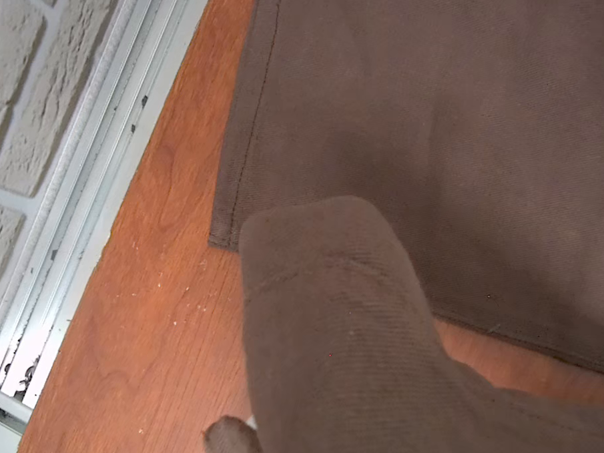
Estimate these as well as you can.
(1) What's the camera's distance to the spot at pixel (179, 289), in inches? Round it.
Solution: 11 in
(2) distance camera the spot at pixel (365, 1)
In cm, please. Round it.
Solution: 30 cm
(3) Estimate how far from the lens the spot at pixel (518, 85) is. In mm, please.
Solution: 281 mm
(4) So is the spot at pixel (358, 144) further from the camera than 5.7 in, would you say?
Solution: yes
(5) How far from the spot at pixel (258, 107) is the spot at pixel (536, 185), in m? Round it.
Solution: 0.18 m
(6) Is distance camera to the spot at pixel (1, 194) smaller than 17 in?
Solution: yes
